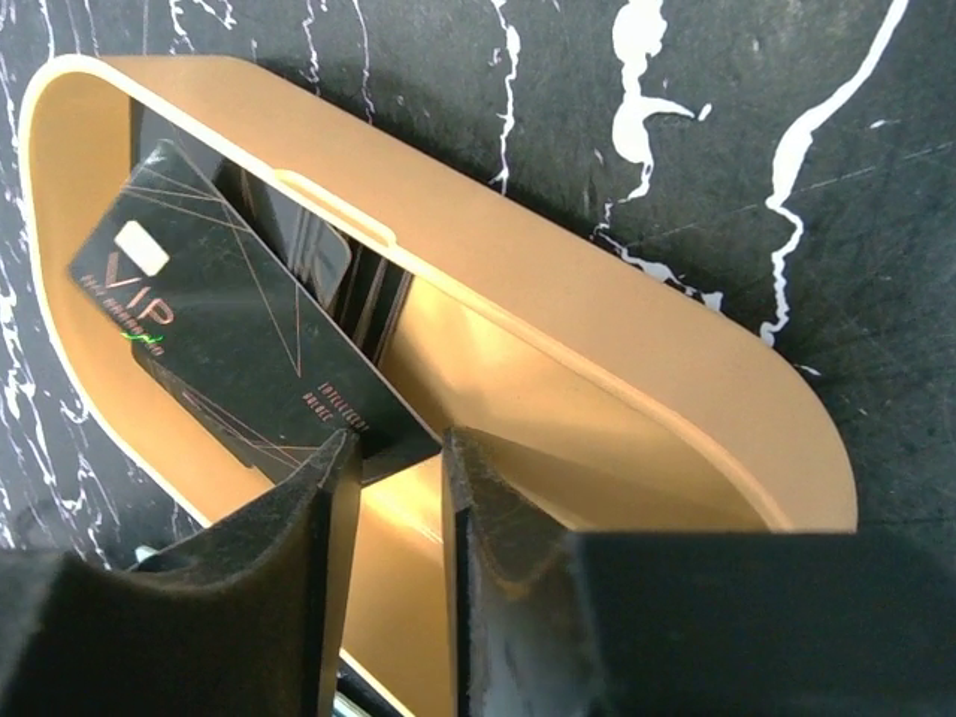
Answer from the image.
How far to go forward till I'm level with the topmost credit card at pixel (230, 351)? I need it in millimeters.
18 mm
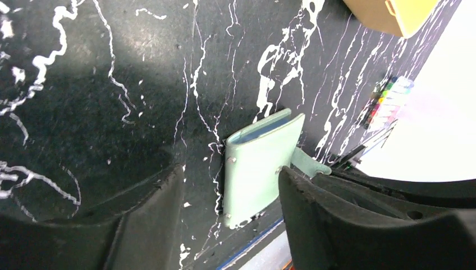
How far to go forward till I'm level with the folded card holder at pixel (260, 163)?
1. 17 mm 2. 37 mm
2
